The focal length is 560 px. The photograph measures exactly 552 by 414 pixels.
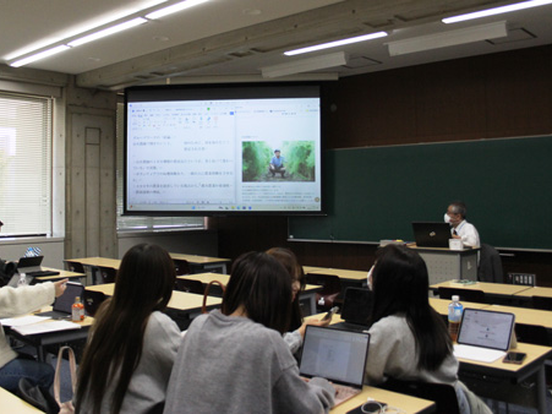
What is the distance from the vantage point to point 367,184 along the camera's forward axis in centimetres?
812

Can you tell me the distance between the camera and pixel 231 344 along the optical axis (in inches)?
62.2

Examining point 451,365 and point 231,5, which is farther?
point 231,5

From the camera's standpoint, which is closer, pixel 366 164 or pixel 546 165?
pixel 546 165

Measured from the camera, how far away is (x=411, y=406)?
2.07 m

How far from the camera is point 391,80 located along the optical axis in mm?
8164

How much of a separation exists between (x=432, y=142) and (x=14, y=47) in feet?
18.2

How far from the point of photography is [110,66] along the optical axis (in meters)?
7.83

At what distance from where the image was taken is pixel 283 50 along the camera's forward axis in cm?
650

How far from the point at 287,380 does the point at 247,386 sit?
115 mm

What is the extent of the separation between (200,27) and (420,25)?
236cm

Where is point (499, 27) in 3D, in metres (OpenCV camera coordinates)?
(2.35, -1.89, 5.99)

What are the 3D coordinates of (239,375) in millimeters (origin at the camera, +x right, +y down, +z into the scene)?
(-103, 468, 1554)

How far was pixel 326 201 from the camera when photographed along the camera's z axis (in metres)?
8.47

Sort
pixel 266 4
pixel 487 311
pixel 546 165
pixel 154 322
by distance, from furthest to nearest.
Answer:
pixel 546 165, pixel 266 4, pixel 487 311, pixel 154 322

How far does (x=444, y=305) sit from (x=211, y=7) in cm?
353

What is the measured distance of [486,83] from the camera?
24.1 ft

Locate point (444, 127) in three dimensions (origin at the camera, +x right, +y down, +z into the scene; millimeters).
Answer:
(2287, -1070, 7684)

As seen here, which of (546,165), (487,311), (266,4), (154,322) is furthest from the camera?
(546,165)

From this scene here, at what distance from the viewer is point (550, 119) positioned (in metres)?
6.87

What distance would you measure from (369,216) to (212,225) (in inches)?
128

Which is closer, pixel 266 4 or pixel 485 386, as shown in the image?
pixel 485 386

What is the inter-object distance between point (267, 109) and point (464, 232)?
3.14 m
